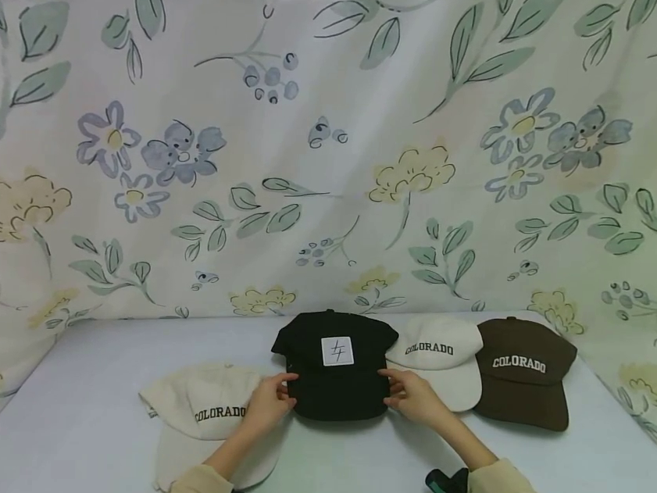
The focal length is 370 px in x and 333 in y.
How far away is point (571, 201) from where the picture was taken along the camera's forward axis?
2.136 ft

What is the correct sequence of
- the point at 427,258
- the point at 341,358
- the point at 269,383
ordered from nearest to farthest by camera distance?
1. the point at 269,383
2. the point at 341,358
3. the point at 427,258

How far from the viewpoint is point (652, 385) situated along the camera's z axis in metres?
0.531

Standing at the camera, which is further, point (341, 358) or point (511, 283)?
point (511, 283)

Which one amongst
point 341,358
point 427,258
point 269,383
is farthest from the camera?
point 427,258

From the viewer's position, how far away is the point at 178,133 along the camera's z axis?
49.5 cm

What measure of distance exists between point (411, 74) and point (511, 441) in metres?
0.586

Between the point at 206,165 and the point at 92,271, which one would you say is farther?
the point at 92,271

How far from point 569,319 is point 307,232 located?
1.758ft

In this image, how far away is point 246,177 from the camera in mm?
566

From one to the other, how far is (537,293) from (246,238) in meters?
0.606

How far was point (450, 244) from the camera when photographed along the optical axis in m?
0.683

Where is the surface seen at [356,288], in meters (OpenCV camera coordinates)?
(0.055, 0.094, 0.729)

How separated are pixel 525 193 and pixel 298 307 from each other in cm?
47.6

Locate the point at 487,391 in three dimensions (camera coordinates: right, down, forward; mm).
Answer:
(255, 261, 594)

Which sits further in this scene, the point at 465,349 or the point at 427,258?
the point at 427,258

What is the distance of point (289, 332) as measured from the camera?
65.1cm

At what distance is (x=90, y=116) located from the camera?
485 millimetres

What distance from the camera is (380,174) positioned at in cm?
57.6

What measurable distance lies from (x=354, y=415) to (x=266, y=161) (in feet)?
1.489

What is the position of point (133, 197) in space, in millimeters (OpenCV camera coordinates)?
(-293, -81, 537)

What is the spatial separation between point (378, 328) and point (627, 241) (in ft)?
1.349

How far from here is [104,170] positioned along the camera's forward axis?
533mm
